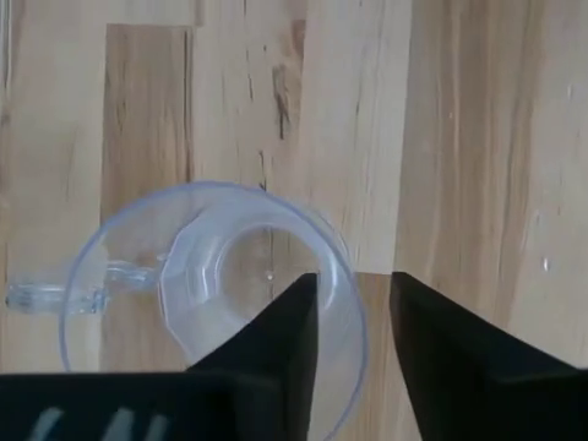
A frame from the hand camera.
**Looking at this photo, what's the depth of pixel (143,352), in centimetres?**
Roughly 18.7 centimeters.

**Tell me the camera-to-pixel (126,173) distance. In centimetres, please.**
It's 18.4 centimeters away.

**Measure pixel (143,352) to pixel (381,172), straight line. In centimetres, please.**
Straight line: 13.5 centimeters.

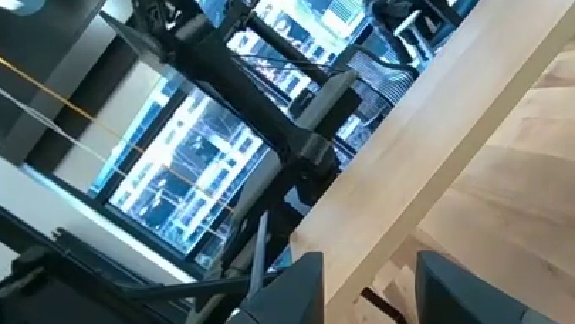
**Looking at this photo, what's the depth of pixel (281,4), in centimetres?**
Roughly 357.7 centimeters.

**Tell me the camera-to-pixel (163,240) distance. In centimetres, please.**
It's 371.0 centimeters away.

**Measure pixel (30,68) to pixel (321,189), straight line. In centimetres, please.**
Straight line: 339.7 centimeters.

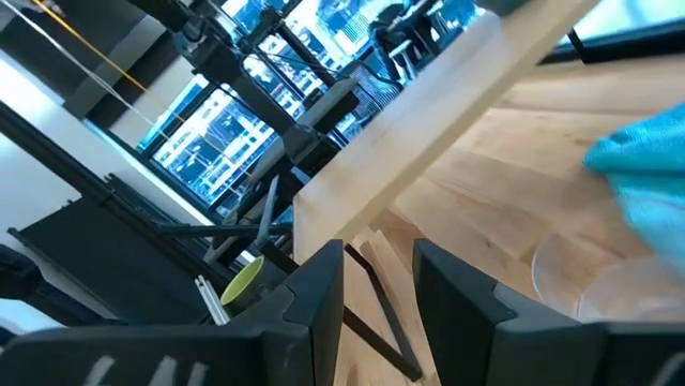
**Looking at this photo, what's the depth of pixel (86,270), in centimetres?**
Roughly 261.9 centimeters.

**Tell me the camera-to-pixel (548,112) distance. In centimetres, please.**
It's 44.2 centimeters away.

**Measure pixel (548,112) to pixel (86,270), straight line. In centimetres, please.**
Straight line: 321.8 centimeters.

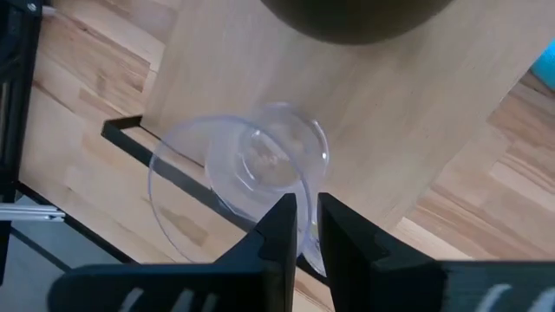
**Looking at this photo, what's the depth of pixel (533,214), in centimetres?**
Roughly 29.2 centimeters.

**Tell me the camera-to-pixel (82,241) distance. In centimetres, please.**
It's 49.2 centimeters away.

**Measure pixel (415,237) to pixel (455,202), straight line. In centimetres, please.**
Straight line: 6.1 centimeters.

